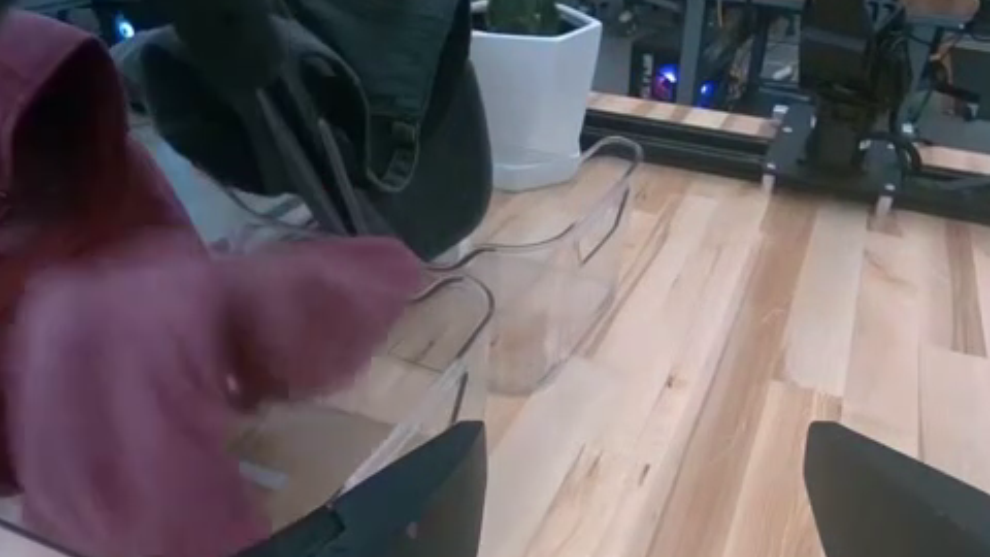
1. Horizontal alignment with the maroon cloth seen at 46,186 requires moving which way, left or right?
Left, as far as I can tell.
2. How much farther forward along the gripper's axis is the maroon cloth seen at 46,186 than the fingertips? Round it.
22 cm more.
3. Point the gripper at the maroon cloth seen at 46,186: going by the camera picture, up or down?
Head up to aim at the maroon cloth seen at 46,186.
